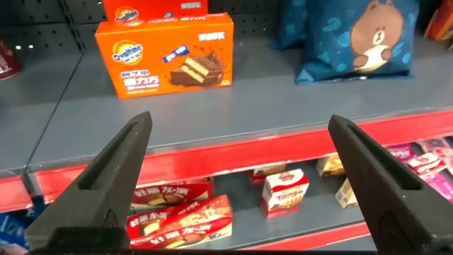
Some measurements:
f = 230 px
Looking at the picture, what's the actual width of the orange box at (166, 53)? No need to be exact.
Best guess: 10cm.
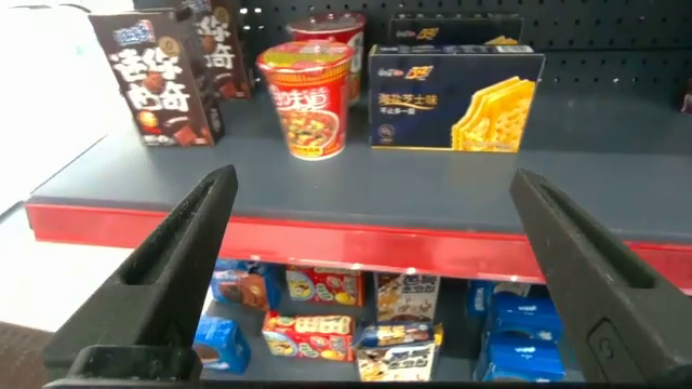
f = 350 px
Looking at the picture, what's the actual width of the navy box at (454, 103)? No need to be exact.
Best guess: 10cm.
